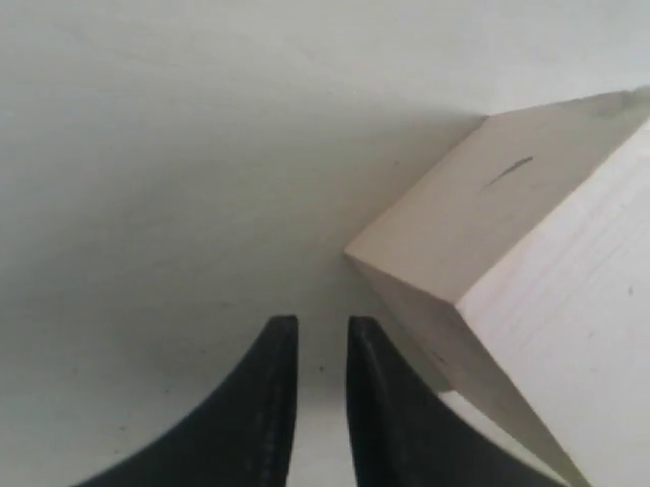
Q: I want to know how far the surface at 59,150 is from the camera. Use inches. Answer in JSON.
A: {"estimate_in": 6}
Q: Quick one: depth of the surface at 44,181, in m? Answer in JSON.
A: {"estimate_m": 0.15}
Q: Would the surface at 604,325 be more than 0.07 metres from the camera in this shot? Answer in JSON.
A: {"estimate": true}
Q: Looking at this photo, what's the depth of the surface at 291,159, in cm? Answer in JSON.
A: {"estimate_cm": 17}
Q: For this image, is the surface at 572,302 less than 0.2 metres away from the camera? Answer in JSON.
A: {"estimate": true}
